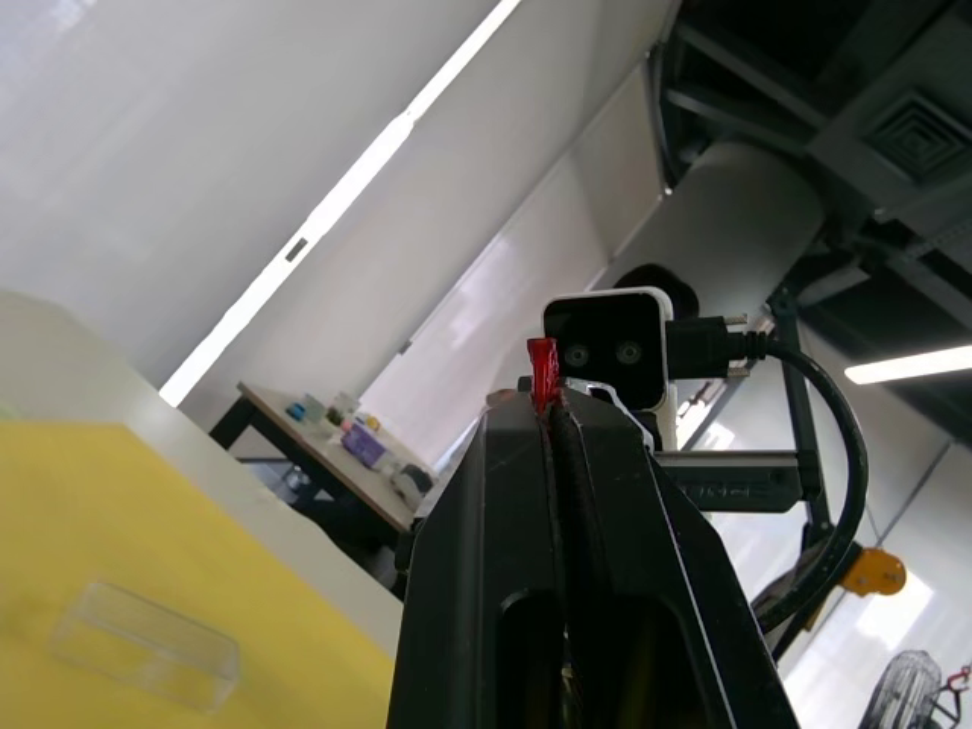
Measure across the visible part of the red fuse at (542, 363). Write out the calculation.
Real size ≈ 1.1 cm
Edges: (541, 337), (546, 404)
Apparent size = √((546 - 541)² + (404 - 337)²) = 67 px
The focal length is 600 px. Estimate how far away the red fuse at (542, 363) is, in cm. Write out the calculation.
Depth = focal length × real size / apparent size = 600 × 1.1 / 67 = 9.9 cm
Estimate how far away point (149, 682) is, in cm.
30.4
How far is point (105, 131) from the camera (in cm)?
82.8
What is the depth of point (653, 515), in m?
0.064
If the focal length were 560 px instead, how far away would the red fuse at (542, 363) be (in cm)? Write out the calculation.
Depth = focal length × real size / apparent size = 560 × 1.1 / 67 = 9.2 cm
